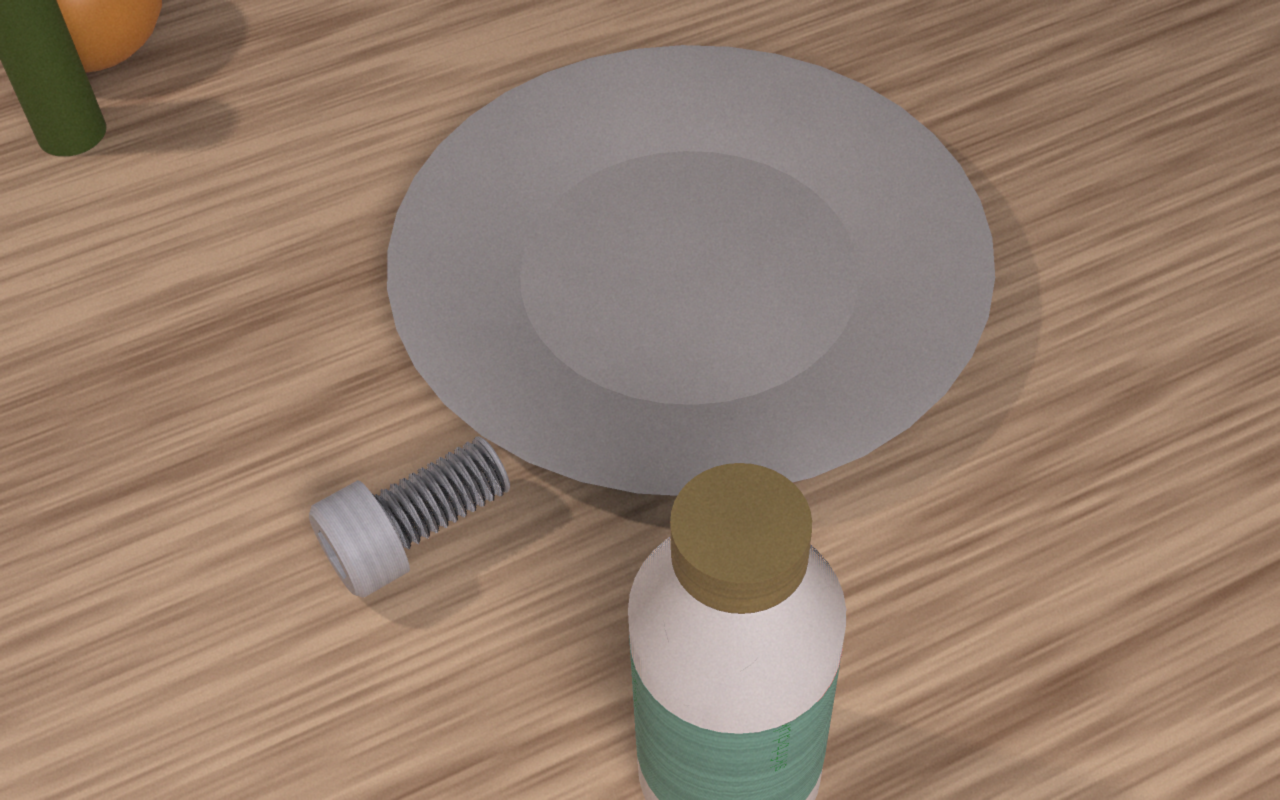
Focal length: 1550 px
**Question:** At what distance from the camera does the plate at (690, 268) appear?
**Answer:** 20.9 in

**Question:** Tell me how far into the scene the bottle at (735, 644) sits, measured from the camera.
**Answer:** 13.2 in

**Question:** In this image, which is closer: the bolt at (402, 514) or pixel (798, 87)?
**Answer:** the bolt at (402, 514)

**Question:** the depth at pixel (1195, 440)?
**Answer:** 19.2 in

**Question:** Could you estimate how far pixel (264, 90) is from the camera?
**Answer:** 23.6 in

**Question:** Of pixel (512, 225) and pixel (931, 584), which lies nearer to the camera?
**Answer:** pixel (931, 584)

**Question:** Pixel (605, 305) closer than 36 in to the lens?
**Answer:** yes

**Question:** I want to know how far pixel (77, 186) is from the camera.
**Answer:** 22.4 in

